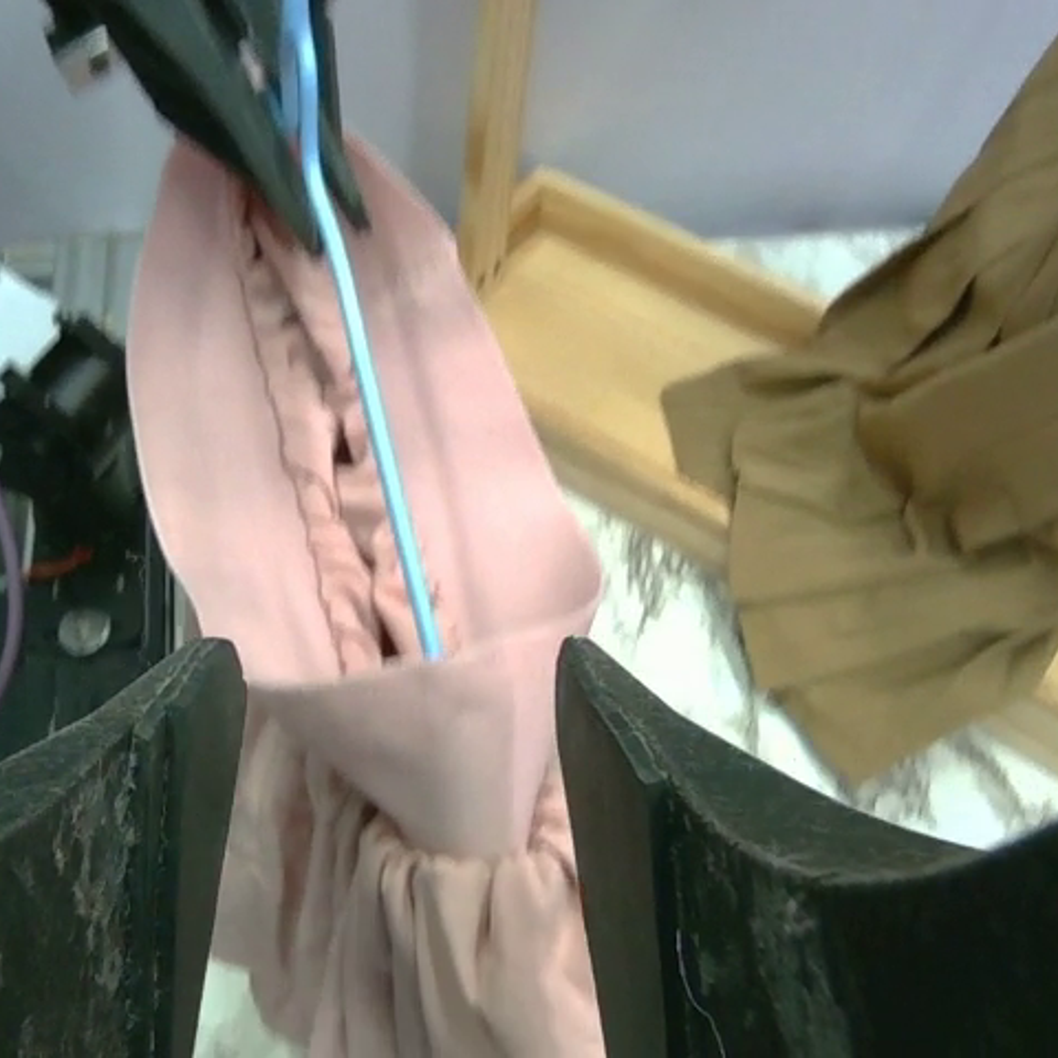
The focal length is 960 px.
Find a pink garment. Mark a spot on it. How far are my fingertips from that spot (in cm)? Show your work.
Where the fingertips would meet: at (397, 656), depth ≈ 14.9 cm
Pink garment: at (395, 765), depth ≈ 18.5 cm
Ahead = object depth - fingertip depth = 18.5 - 14.9 = 3.6 cm
Right of the fingertips ≈ -0.2 cm
Down from the fingertips ≈ 2.6 cm
Total distance = √(ahead² + right² + down²) = √(3.6² + (-0.2)² + 2.6²) = 4.4 cm
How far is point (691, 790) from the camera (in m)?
0.084
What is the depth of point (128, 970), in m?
0.093
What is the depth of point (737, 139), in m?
0.799
